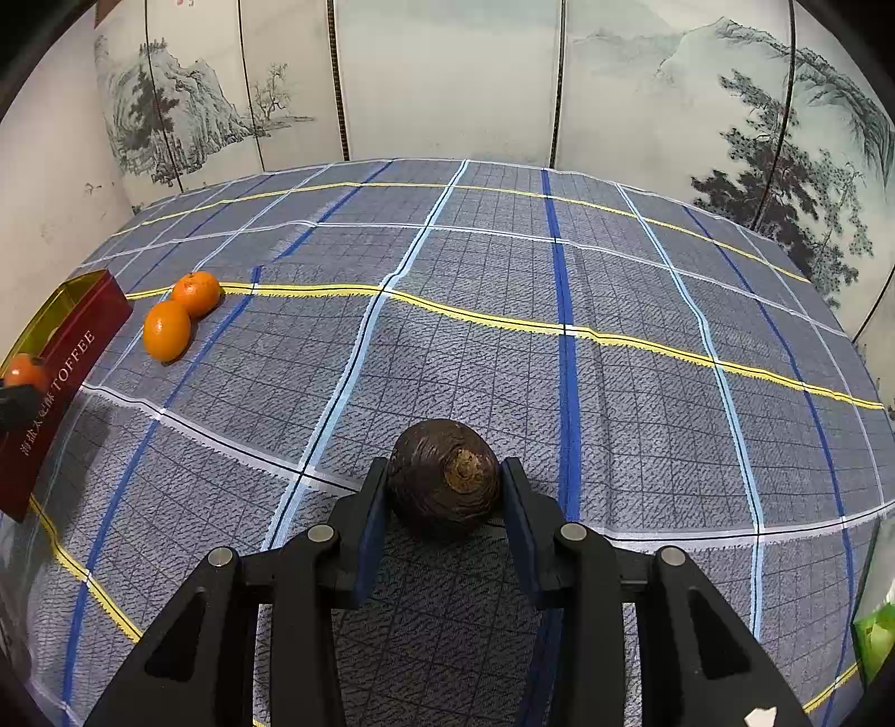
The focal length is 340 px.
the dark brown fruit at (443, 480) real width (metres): 0.034
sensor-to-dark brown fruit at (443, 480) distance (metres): 0.098
